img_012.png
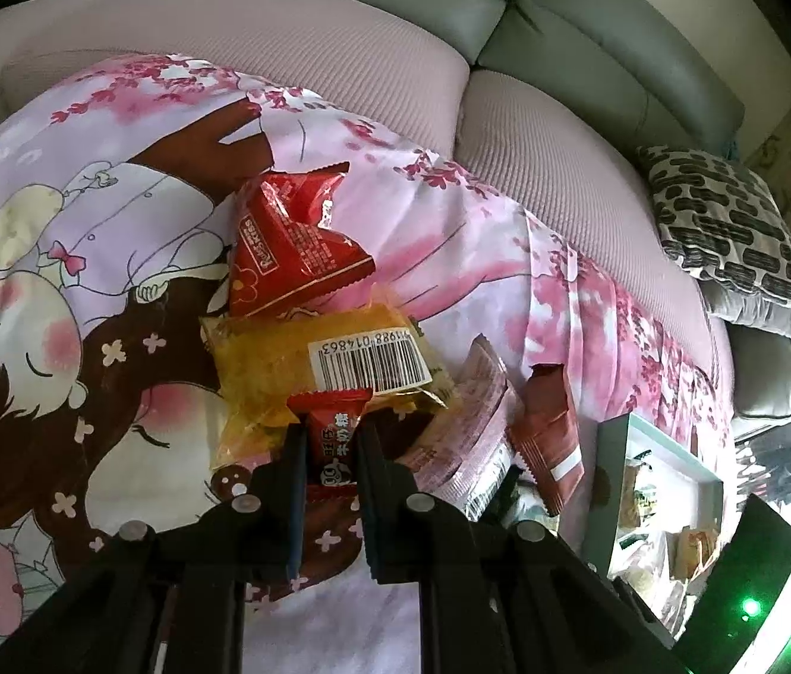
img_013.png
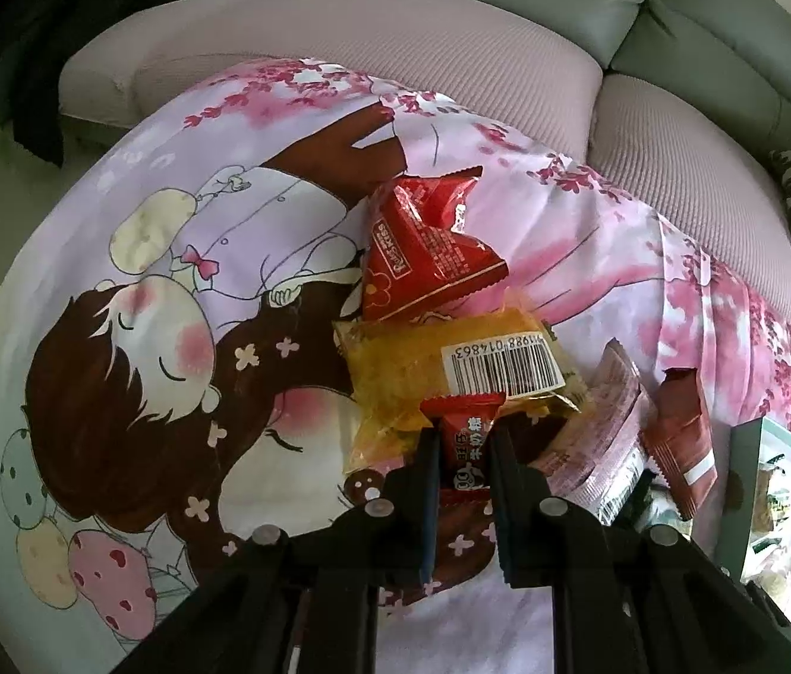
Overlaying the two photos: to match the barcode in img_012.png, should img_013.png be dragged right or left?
left
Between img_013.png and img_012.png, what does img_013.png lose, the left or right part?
right
